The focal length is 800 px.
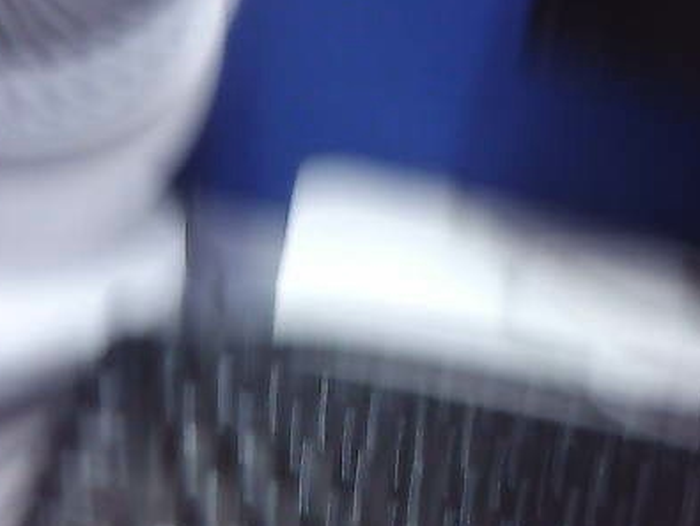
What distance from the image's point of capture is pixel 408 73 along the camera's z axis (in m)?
0.531

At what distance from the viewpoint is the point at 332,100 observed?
1.780 ft

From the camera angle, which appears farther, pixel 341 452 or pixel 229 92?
pixel 229 92

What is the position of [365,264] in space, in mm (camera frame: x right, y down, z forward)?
(10, 1, 481)

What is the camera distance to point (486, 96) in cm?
53.7

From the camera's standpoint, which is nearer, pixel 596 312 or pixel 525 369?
pixel 525 369

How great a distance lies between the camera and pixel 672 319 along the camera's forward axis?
50.6 centimetres

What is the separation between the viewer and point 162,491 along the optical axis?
26.1 cm

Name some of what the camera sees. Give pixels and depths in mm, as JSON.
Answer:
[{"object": "keyboard", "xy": [388, 514], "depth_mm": 273}]

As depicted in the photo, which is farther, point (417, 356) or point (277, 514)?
point (417, 356)

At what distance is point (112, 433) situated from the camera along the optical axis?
280mm

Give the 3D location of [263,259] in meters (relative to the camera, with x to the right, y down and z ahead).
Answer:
(-0.054, -0.002, 0.506)

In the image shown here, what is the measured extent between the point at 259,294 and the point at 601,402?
19.6 centimetres

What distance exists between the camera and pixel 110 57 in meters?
0.323

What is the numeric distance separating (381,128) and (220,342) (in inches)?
10.14

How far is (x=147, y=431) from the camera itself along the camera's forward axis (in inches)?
11.18

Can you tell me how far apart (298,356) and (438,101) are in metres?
0.261

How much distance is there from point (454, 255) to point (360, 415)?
22.5cm
